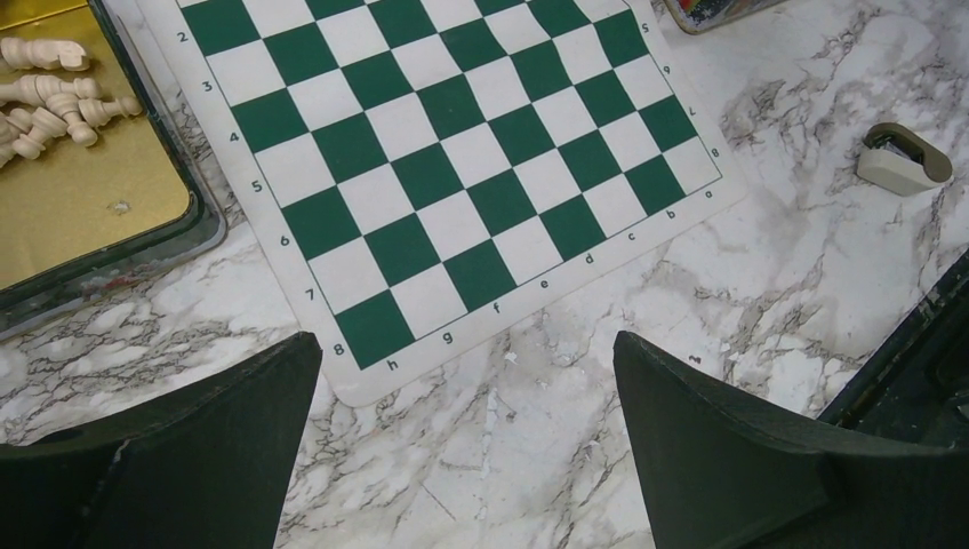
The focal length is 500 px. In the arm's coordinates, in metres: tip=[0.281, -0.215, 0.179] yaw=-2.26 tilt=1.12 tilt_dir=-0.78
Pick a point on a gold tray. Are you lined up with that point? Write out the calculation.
Gold tray: at (86, 197)
Going straight down, the gripper lands at: (425, 373)
Gap right in the picture ≈ -0.197 m
Gap up in the picture ≈ 0.096 m
Picture right, in the arm's axes = (cos(yaw), sin(yaw)) = (cos(-2.26), sin(-2.26)) = (-0.636, -0.772)
Picture up, in the arm's axes = (-sin(yaw), cos(yaw)) = (0.772, -0.636)
Move = gap right · picture right + gap up · picture up = -0.197 · (-0.636, -0.772) + 0.096 · (0.772, -0.636) = (0.199, 0.091) m
Target = tip + move = (0.281, -0.215) + (0.199, 0.091) = (0.480, -0.124) m
Distance to move = √(0.199² + 0.091²) = 0.219 m
Lined up (within 0.02 m)? 0.219 ≥ 0.02, so no
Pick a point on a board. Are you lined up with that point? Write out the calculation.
Board: at (469, 148)
Going straight down, the gripper lands at: (425, 373)
Gap right in the picture ≈ 0.025 m
Gap up in the picture ≈ 0.150 m
Picture right, in the arm's axes = (cos(yaw), sin(yaw)) = (cos(-2.26), sin(-2.26)) = (-0.636, -0.772)
Picture up, in the arm's axes = (-sin(yaw), cos(yaw)) = (0.772, -0.636)
Move = gap right · picture right + gap up · picture up = 0.025 · (-0.636, -0.772) + 0.150 · (0.772, -0.636) = (0.100, -0.115) m
Target = tip + move = (0.281, -0.215) + (0.100, -0.115) = (0.381, -0.330) m
Distance to move = √(0.100² + (-0.115)²) = 0.152 m
Lined up (within 0.02 m)? 0.152 ≥ 0.02, so no
